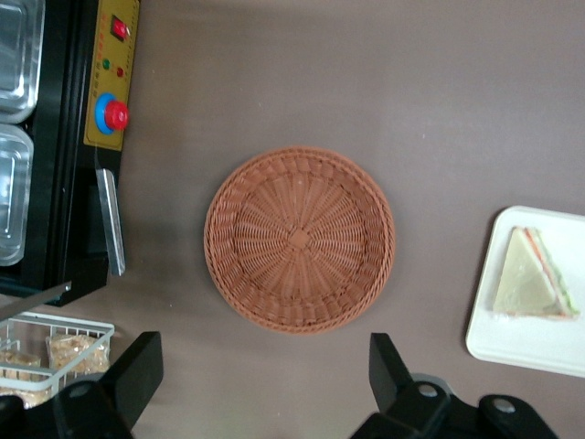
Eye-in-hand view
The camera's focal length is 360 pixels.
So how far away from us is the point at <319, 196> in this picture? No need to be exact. 575 mm.
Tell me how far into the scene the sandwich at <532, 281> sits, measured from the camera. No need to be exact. 527 mm.
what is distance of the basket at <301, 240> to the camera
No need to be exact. 587 mm.
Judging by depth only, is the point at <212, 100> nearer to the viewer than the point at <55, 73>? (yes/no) No.
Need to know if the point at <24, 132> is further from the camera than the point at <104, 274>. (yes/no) No.
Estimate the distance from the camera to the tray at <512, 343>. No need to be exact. 602 mm.
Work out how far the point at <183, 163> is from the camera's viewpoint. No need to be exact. 593 mm.
